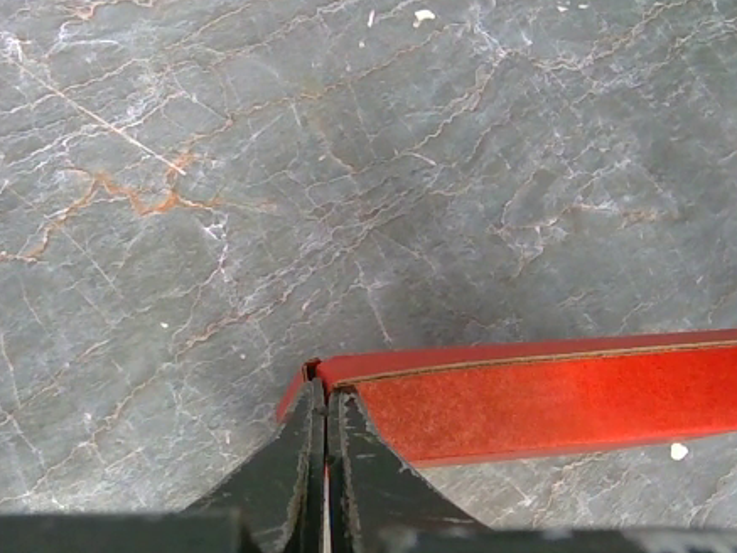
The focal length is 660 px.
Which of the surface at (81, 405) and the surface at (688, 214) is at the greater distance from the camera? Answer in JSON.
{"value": "surface at (688, 214)"}
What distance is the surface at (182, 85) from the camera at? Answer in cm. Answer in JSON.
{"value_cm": 25.2}
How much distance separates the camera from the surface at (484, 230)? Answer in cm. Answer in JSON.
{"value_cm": 26.3}
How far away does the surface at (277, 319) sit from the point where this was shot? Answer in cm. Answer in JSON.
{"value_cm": 23.6}
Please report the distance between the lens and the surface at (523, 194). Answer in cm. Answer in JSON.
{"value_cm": 27.1}
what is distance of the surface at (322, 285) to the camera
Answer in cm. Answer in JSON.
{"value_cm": 24.3}
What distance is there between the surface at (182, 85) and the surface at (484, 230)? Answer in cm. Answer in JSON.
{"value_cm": 12.9}
